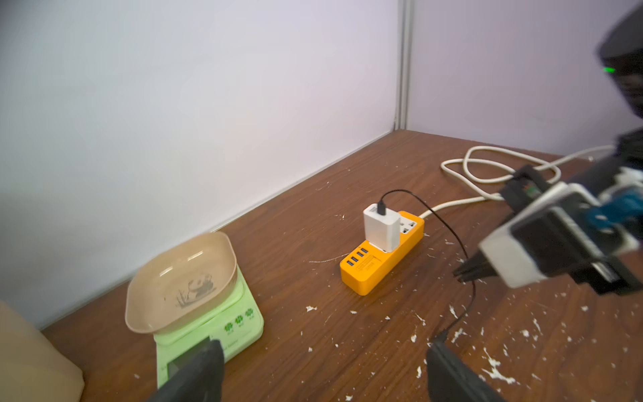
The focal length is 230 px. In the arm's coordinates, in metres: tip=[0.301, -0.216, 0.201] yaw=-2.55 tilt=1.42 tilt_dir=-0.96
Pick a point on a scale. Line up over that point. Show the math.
Scale: at (233, 323)
Where the gripper would land: below the image
Error right in the image ≈ -0.144 m
Error up in the image ≈ 0.122 m
Image right, in the arm's axes = (cos(yaw), sin(yaw)) = (cos(-2.55), sin(-2.55)) = (-0.830, -0.558)
Image up, in the arm's axes = (-sin(yaw), cos(yaw)) = (0.558, -0.830)
Move = error right × image right + error up × image up = -0.144 × (-0.830, -0.558) + 0.122 × (0.558, -0.830) = (0.188, -0.021) m
Goal = tip + move = (0.301, -0.216) + (0.188, -0.021) = (0.489, -0.237) m
Length of the move = √(0.188² + (-0.021)²) = 0.189 m
Lined up already (within 0.02 m)? 0.189 ≥ 0.02, so no
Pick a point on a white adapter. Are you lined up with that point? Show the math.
White adapter: at (380, 225)
Where the gripper would land: below the image
Error right in the image ≈ 0.067 m
Error up in the image ≈ 0.204 m
Image right, in the arm's axes = (cos(yaw), sin(yaw)) = (cos(-2.55), sin(-2.55)) = (-0.830, -0.558)
Image up, in the arm's axes = (-sin(yaw), cos(yaw)) = (0.558, -0.830)
Move = error right × image right + error up × image up = 0.067 × (-0.830, -0.558) + 0.204 × (0.558, -0.830) = (0.058, -0.207) m
Goal = tip + move = (0.301, -0.216) + (0.058, -0.207) = (0.359, -0.423) m
Length of the move = √(0.058² + (-0.207)²) = 0.215 m
Lined up (within 0.02 m)? 0.215 ≥ 0.02, so no
